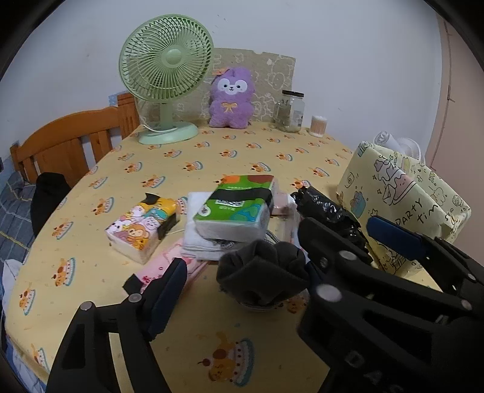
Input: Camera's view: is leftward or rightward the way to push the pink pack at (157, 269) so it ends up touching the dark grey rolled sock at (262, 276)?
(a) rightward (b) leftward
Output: (a)
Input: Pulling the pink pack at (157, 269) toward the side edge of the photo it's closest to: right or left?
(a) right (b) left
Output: (b)
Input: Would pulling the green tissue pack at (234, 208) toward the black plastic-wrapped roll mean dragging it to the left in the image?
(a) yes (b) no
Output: (b)
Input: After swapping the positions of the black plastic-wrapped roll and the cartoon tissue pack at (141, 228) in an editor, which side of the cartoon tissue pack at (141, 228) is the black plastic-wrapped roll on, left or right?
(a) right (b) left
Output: (b)
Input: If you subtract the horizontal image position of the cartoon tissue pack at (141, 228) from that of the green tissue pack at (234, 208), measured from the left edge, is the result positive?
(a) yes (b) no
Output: (a)
